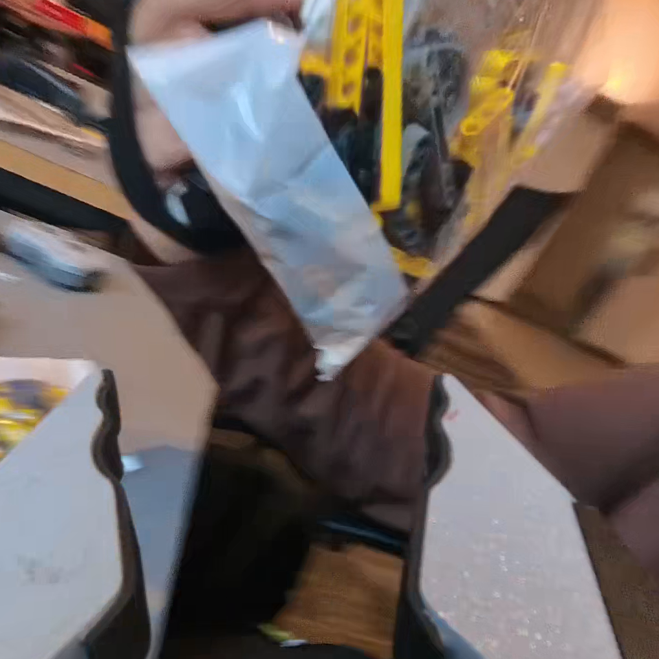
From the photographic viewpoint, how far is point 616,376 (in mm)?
372

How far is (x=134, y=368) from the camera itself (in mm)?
460

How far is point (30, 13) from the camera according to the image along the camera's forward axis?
3728mm

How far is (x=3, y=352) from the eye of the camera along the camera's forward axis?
392 millimetres

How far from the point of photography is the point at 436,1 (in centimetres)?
18.2

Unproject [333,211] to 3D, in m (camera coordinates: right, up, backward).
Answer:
(0.000, 0.036, -0.179)

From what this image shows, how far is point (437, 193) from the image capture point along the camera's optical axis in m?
0.206

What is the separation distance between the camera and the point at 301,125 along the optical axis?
0.538 feet

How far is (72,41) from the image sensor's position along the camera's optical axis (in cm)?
436.2

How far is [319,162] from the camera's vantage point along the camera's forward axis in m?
0.170
